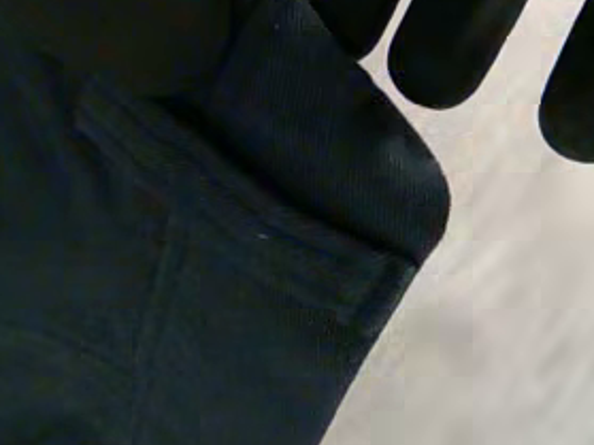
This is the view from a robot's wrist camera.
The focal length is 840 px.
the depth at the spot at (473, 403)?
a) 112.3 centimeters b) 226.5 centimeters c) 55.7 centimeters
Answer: c
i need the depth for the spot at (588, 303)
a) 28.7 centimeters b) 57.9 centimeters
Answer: b
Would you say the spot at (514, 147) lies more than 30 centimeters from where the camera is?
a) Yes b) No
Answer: a
